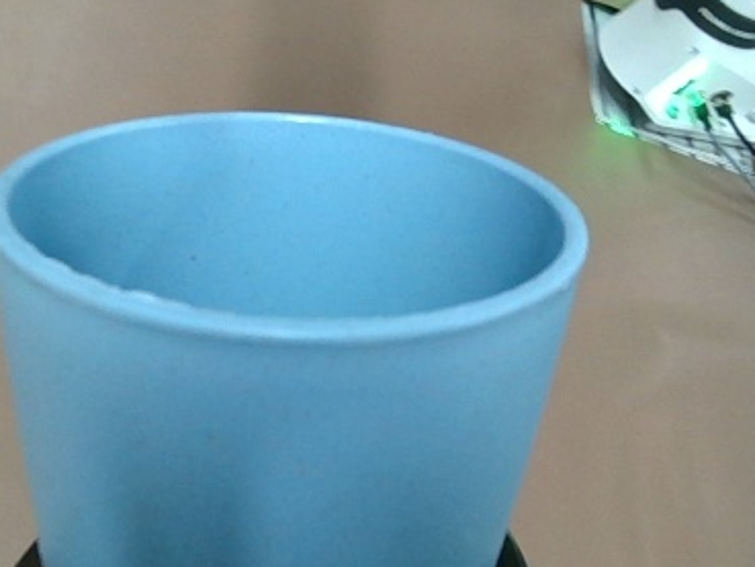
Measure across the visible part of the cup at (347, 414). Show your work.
Real size ≈ 6.3 cm
Edge pixels: (17, 414), (541, 414)
Size in pixels = 541 − 17 = 524 px
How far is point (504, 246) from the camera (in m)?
0.116
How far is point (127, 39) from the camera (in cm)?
68.8
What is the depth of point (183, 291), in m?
0.135
